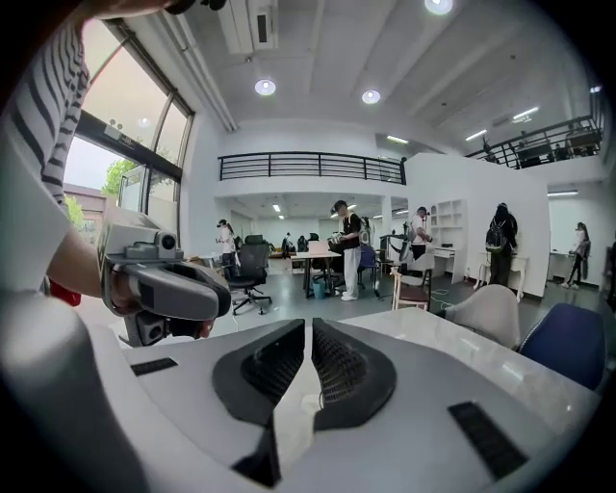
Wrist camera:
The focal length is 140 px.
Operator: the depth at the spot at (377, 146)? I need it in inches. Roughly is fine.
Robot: 198
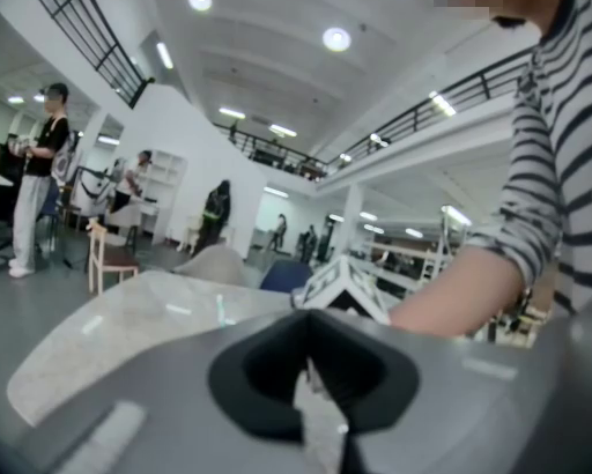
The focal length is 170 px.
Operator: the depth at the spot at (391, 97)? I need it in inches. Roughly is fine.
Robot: 128
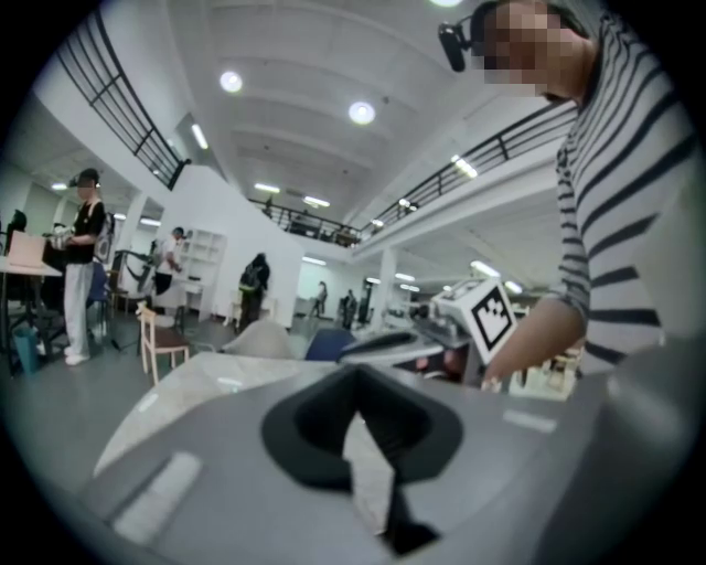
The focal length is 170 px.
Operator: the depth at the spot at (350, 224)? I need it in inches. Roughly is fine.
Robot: 324
